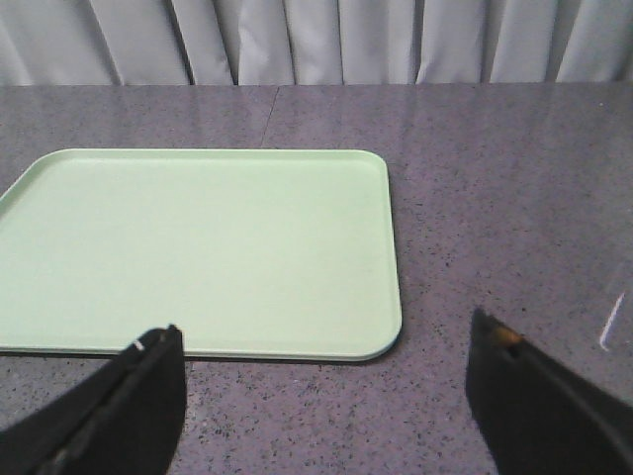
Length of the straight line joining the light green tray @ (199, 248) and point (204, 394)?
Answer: 14.0 centimeters.
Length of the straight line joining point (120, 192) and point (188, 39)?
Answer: 28.3 centimeters.
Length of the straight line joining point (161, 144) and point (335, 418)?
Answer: 39.3 centimeters.
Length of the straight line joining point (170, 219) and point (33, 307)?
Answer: 13.1 centimeters.
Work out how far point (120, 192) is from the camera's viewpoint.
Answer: 48.8 centimeters.
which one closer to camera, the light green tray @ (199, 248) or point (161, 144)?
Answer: The light green tray @ (199, 248).
